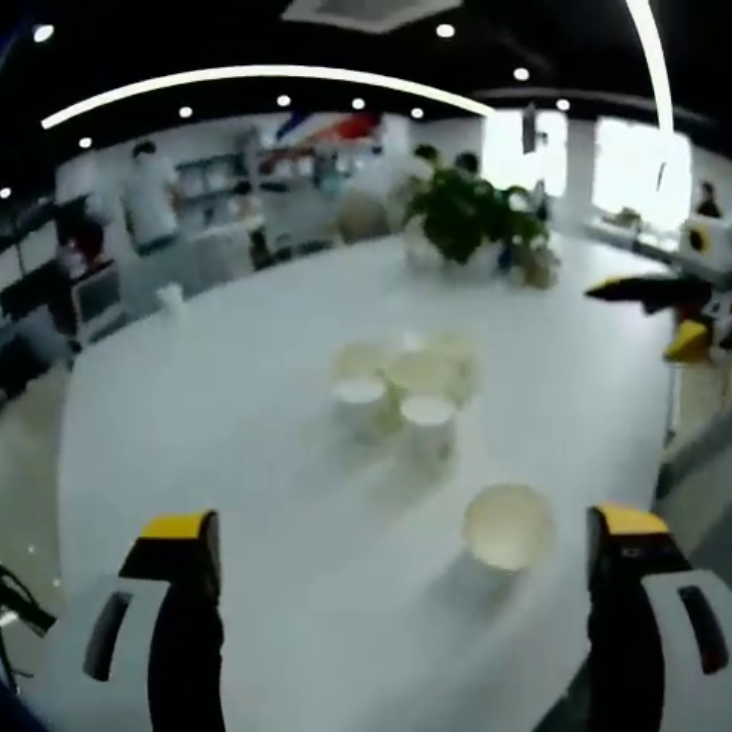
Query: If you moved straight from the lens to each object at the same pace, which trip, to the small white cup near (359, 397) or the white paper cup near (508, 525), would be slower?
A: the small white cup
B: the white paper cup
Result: A: the small white cup
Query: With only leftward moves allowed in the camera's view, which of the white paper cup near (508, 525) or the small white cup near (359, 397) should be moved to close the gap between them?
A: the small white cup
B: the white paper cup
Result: B: the white paper cup
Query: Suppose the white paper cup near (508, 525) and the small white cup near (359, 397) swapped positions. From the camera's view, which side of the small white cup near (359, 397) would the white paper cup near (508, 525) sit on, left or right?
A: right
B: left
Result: B: left
